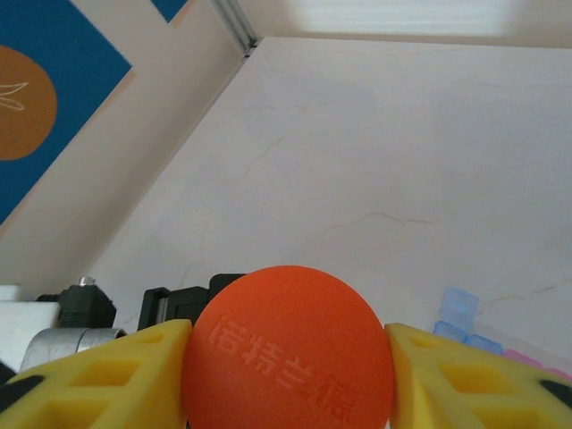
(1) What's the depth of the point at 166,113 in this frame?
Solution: Estimated at 0.703 meters.
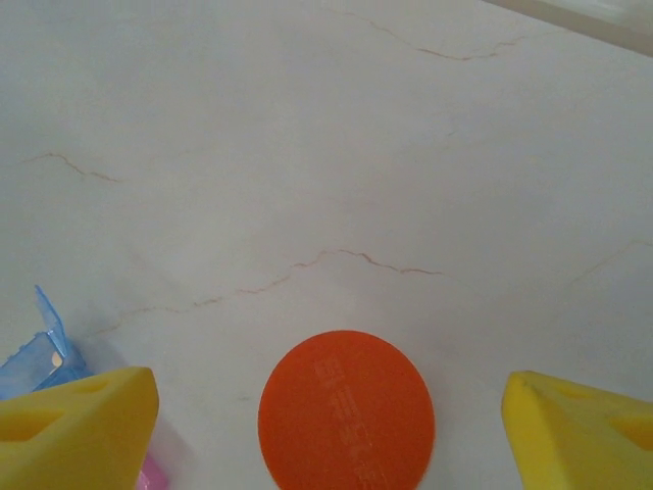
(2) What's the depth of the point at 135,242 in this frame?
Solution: Estimated at 0.268 meters.
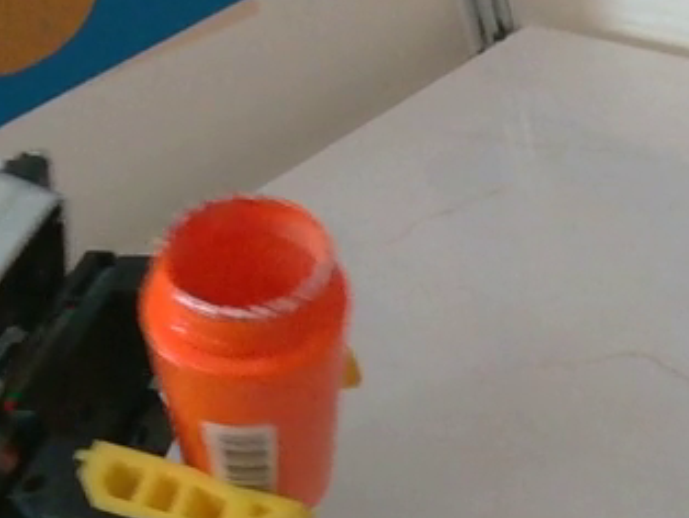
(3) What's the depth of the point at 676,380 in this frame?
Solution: Estimated at 0.442 meters.
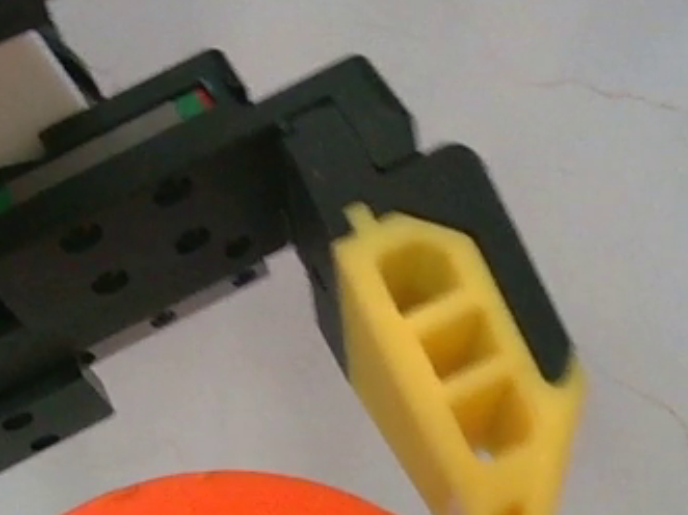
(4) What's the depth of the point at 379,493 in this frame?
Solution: Estimated at 0.367 meters.
